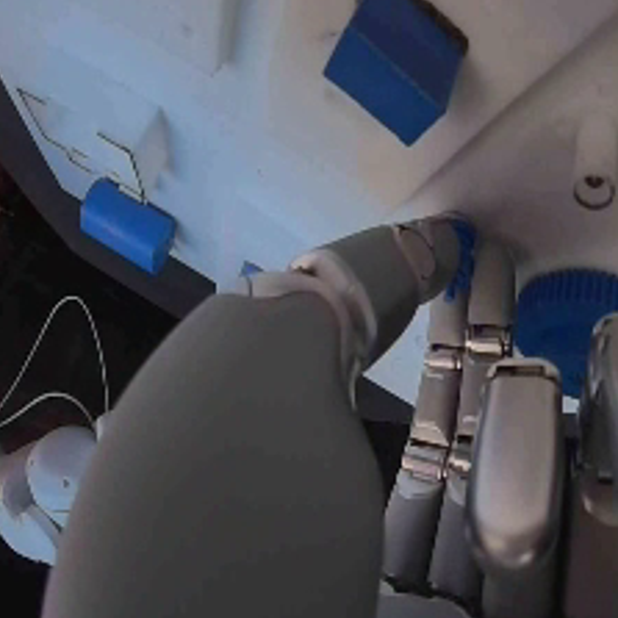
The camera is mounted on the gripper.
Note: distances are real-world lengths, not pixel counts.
Straight-line distance, the spot at (67,20) to the spot at (561,223): one hundred eighty-three millimetres.
From where the picture was taken, the spot at (145,78) is about one hundred thirty-six millimetres away.
The distance between the lens and the spot at (561,223) is ninety-eight millimetres.
In this image, the depth of the spot at (569,322) is roughly one hundred eleven millimetres.
The camera is separated from the spot at (209,120) by one hundred forty-three millimetres.
